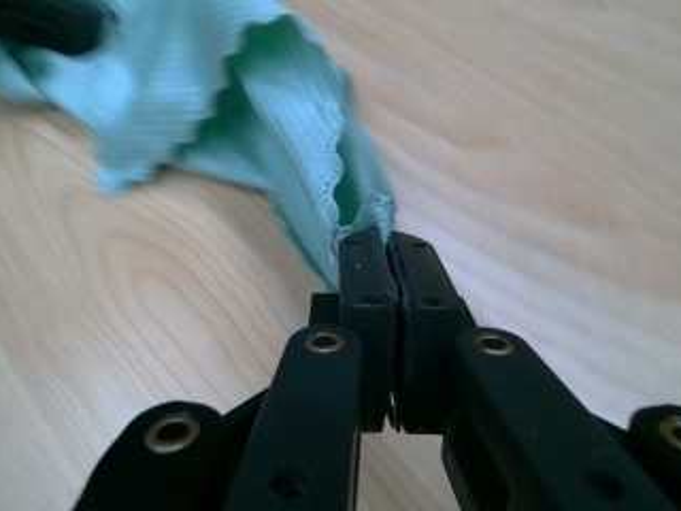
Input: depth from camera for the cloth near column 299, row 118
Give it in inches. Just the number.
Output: 5.5
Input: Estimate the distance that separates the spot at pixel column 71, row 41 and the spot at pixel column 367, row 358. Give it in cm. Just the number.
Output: 19.5
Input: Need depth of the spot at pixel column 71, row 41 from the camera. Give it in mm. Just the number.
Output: 192
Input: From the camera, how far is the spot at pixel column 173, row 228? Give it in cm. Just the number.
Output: 16.6
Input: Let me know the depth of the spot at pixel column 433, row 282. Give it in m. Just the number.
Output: 0.086
